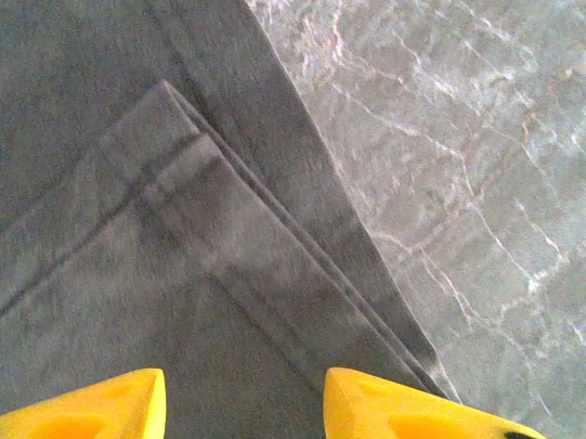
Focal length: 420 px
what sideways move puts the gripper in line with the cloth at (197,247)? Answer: Left: 1.3 centimetres
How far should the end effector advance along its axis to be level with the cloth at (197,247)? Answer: 3.5 centimetres
